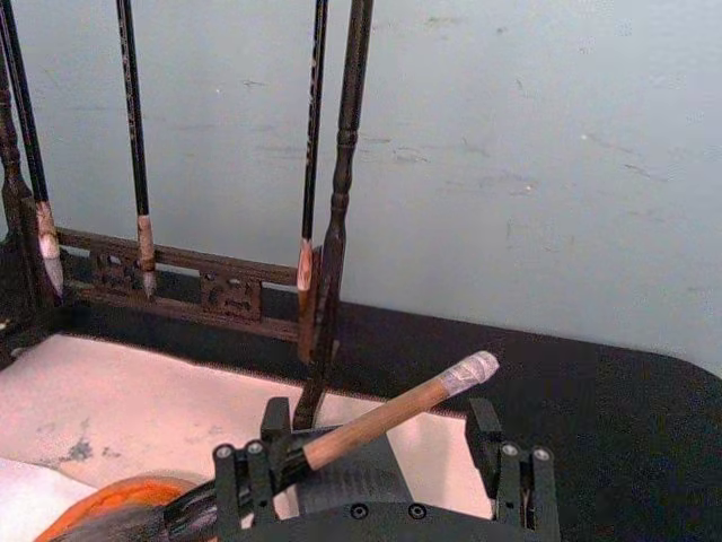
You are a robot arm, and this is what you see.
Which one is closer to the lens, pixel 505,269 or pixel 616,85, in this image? Pixel 616,85
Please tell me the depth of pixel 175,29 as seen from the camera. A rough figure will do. 424 mm
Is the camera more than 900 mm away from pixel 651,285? No
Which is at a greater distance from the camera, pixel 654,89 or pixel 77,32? Pixel 77,32
